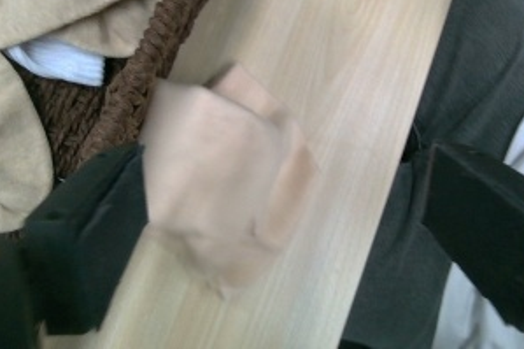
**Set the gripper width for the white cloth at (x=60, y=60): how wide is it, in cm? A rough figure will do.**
Best guess: 2 cm.

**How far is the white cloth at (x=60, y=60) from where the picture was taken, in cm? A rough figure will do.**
I'd say 20 cm.

